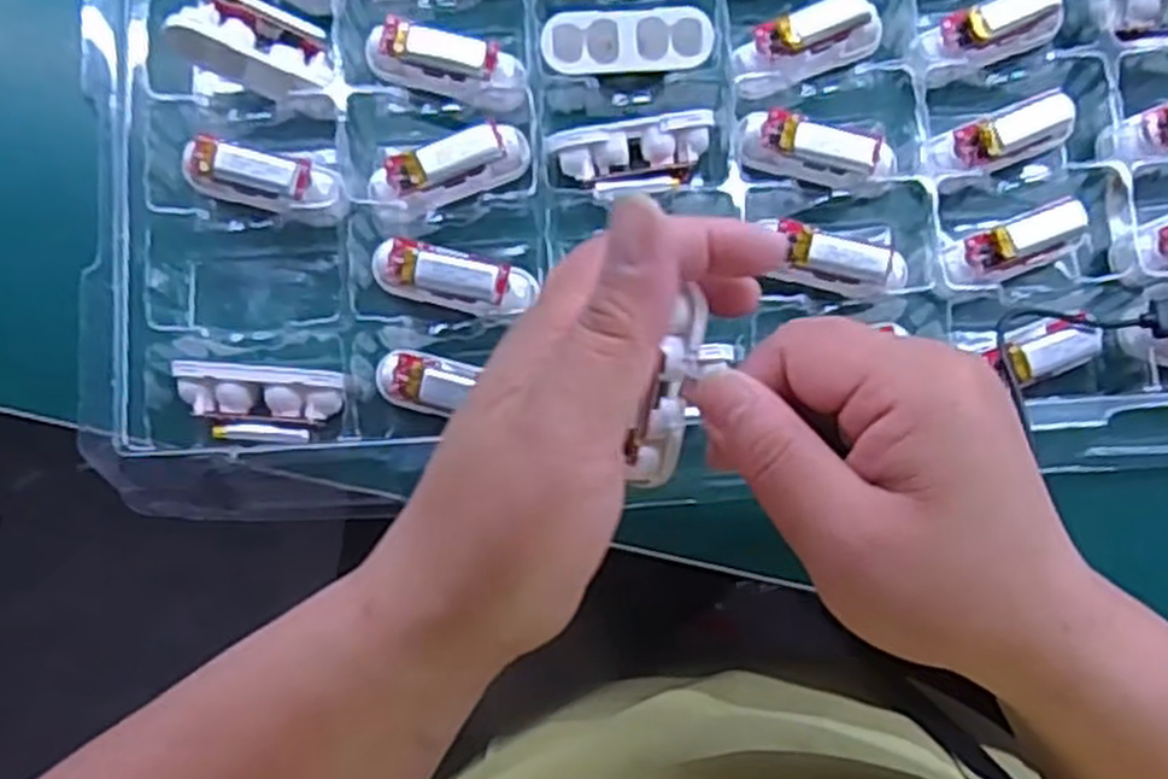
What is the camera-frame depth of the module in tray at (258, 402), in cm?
34.4
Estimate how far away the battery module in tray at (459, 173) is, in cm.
35.1
